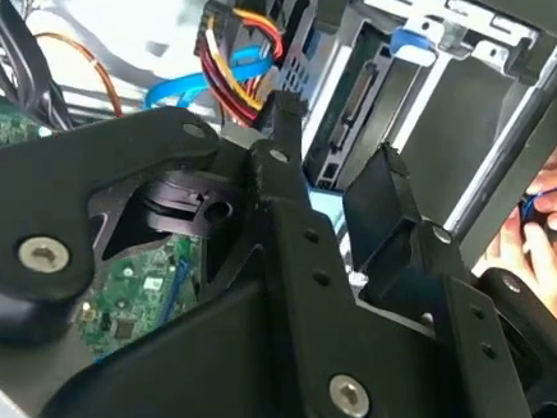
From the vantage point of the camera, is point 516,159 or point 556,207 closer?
point 516,159

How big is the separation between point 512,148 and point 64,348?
0.20 metres

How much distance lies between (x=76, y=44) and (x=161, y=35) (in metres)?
0.05

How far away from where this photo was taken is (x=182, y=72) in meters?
0.33

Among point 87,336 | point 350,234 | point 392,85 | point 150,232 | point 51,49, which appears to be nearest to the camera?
point 150,232

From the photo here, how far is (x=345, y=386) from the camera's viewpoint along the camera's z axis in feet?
0.22

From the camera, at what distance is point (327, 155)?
0.695ft

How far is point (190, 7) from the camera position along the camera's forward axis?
1.003ft

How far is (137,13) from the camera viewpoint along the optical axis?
30.0 centimetres

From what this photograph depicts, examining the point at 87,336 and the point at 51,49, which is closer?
the point at 51,49

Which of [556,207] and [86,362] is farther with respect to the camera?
[556,207]

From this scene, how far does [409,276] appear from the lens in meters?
0.11

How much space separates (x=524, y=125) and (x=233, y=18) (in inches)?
5.11

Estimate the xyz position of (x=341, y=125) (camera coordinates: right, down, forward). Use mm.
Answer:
(26, -34, 207)

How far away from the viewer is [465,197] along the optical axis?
229 mm

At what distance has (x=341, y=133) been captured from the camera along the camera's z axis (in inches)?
8.19

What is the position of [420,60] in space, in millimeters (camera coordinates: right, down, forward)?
(54, -56, 186)

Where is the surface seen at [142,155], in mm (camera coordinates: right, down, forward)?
(-25, -10, 95)

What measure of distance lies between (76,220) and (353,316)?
0.04m

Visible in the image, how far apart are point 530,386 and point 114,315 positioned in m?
0.37

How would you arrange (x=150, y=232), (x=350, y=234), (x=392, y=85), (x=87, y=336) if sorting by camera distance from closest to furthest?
(x=150, y=232)
(x=350, y=234)
(x=392, y=85)
(x=87, y=336)

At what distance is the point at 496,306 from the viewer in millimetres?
111

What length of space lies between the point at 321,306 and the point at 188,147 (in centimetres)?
4.8
